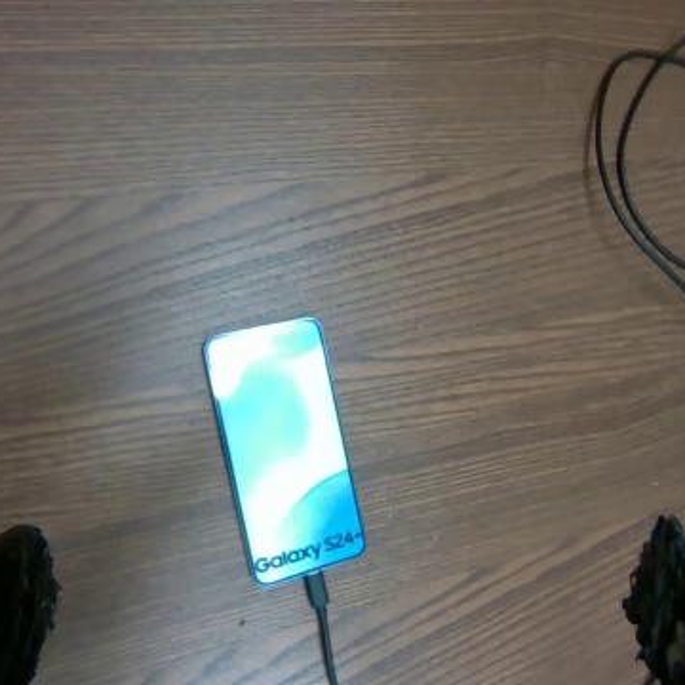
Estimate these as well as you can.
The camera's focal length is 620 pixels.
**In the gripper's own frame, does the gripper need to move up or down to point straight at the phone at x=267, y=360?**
down

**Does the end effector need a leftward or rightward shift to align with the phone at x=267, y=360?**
left

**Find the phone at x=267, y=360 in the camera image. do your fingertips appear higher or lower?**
lower

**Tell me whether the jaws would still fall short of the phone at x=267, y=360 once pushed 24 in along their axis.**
no

